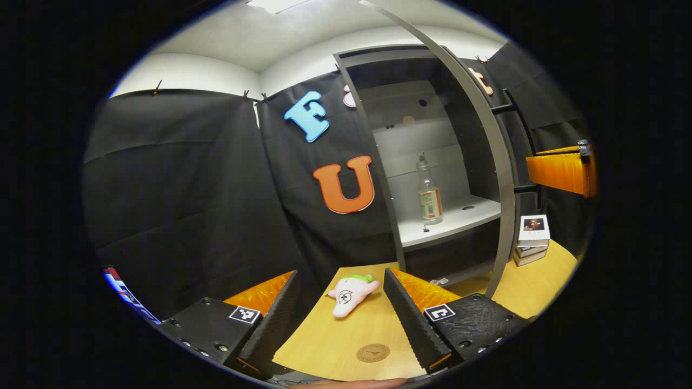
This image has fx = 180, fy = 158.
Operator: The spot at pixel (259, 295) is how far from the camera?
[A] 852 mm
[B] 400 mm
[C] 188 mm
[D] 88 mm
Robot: [D]
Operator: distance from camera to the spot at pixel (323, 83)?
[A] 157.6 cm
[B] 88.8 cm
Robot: [B]
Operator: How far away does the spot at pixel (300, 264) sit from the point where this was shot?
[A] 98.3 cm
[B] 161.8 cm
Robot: [A]
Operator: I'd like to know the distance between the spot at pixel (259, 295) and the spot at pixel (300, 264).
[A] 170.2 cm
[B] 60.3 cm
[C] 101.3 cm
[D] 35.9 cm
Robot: [C]
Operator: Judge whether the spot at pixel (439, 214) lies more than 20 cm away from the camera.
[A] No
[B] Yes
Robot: [B]
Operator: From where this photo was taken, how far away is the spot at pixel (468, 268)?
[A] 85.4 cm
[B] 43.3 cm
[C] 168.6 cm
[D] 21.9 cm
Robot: [B]
